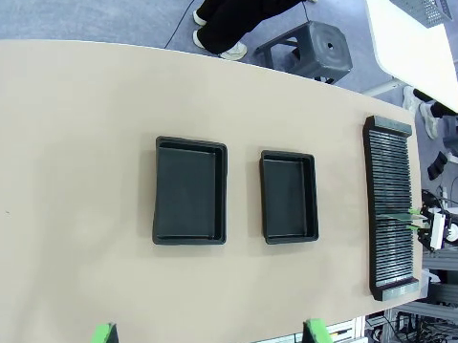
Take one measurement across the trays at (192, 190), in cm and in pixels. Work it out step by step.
True size ≈ 13.0 cm
Opposite edges: (155, 190), (225, 191)
Size in the image = √((225 − 155)² + (191 − 190)²) = 70 px
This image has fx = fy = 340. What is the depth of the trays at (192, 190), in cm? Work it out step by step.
Distance = focal length × true size ÷ size in the image = 340 × 13.0 ÷ 70 = 63.1 cm
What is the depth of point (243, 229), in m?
0.686
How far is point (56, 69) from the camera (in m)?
0.540
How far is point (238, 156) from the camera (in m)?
0.683
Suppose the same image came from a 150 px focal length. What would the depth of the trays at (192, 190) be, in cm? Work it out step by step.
Distance = focal length × true size ÷ size in the image = 150 × 13.0 ÷ 70 = 27.9 cm
